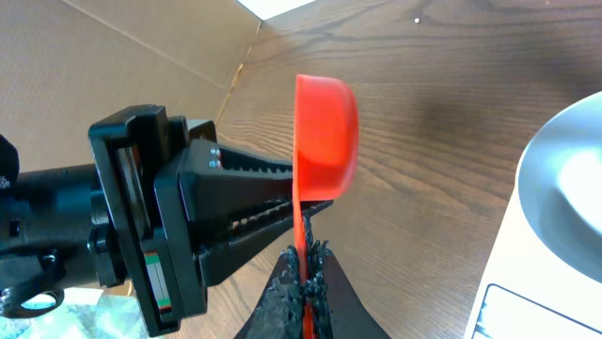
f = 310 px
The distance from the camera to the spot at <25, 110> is 61.3 centimetres.
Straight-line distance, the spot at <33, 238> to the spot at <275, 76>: 60.2 centimetres.
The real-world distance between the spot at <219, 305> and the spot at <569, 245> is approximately 50.6 centimetres.
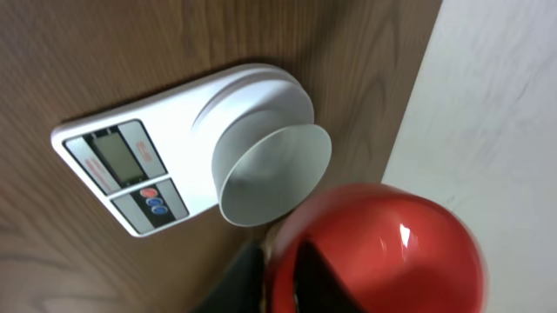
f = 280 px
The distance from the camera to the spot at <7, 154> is 19.8 centimetres.
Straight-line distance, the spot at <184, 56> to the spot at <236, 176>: 12.4 centimetres.
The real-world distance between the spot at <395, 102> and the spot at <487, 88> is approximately 12.6 centimetres.
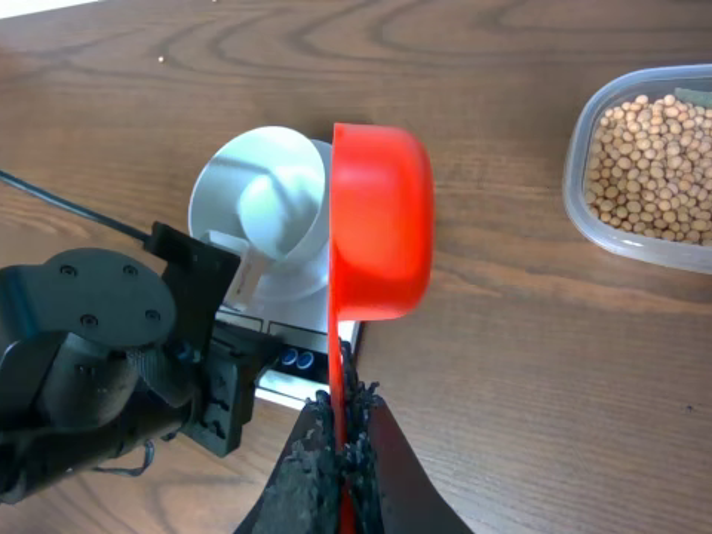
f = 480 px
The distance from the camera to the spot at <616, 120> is 30.3 centimetres.
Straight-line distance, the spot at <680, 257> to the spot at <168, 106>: 51.8 centimetres.
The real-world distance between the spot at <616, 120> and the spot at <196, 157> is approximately 39.1 centimetres.
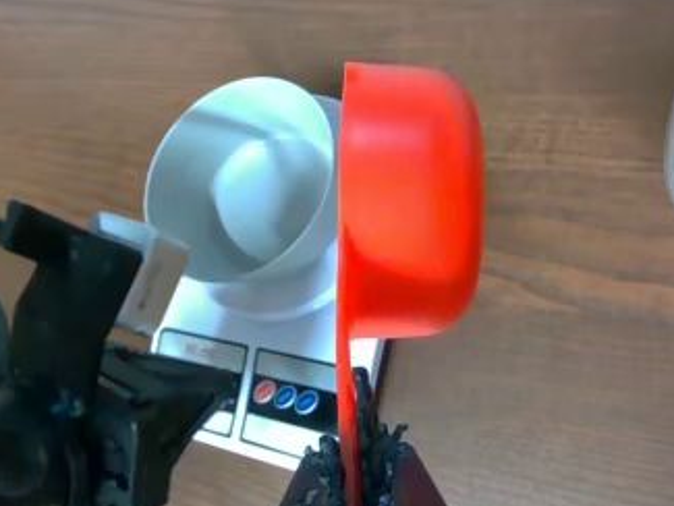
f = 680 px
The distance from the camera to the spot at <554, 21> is 40.8 centimetres.
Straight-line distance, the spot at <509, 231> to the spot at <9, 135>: 44.8 centimetres.
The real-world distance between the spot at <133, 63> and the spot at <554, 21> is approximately 33.1 centimetres.
